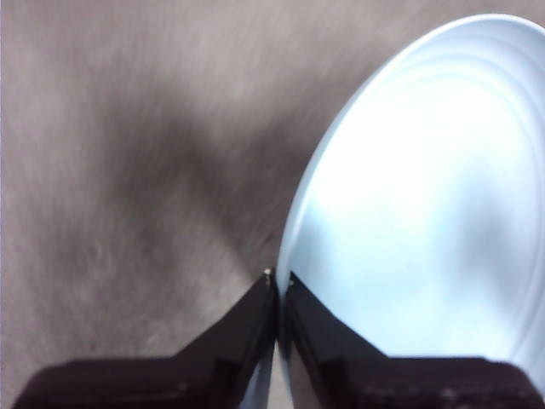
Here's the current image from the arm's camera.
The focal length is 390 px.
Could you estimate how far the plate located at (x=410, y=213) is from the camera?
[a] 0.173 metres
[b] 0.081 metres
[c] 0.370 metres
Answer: [a] 0.173 metres
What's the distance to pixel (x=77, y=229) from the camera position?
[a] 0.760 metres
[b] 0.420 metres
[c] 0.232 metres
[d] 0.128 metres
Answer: [c] 0.232 metres
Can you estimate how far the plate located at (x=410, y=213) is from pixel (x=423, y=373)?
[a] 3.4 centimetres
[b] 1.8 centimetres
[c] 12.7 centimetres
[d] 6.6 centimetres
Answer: [c] 12.7 centimetres
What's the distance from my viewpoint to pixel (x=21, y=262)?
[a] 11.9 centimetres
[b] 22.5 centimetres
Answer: [b] 22.5 centimetres
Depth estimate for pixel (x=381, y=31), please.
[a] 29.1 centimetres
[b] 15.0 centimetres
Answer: [a] 29.1 centimetres
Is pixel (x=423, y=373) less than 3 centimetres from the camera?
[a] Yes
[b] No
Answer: [b] No
